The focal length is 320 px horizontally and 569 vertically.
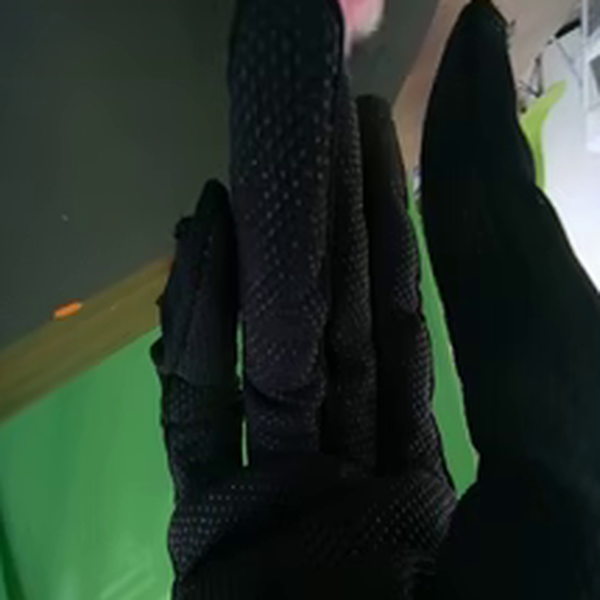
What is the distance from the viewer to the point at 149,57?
0.465 feet

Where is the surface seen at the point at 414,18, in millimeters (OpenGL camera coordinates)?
(79, 109, -214)

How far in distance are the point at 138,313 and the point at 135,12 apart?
0.247m

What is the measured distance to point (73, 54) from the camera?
126mm

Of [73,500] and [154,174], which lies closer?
[154,174]

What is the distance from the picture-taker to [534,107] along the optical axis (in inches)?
91.70

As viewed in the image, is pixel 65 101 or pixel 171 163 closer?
pixel 65 101

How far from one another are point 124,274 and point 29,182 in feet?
0.363

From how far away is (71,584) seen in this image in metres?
1.093

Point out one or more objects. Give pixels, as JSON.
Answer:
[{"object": "pink bloom", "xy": [361, 6]}]

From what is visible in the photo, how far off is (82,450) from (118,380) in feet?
0.587

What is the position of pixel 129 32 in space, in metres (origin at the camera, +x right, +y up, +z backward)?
(-0.071, 0.063, -0.131)

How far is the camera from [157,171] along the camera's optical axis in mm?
198

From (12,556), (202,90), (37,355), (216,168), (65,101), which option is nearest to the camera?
(65,101)

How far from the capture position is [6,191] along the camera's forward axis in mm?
156

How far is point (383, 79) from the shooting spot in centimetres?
25.0

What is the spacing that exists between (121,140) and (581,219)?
3096 millimetres

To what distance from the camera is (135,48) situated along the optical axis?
0.447ft
